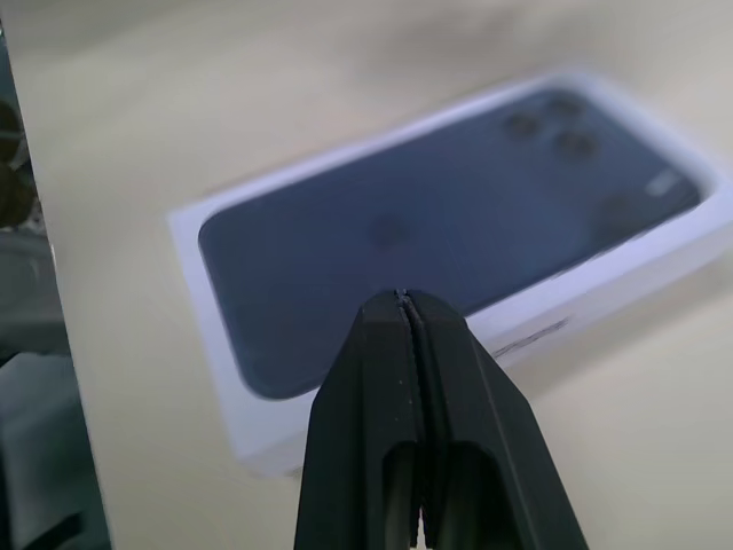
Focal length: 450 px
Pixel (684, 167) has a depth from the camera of 139 millimeters.
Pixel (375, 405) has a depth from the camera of 62 millimeters.
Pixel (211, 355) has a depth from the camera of 123 millimeters.
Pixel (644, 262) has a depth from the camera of 125 millimeters.
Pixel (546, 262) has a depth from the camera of 124 millimeters.
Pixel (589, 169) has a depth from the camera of 143 millimeters.
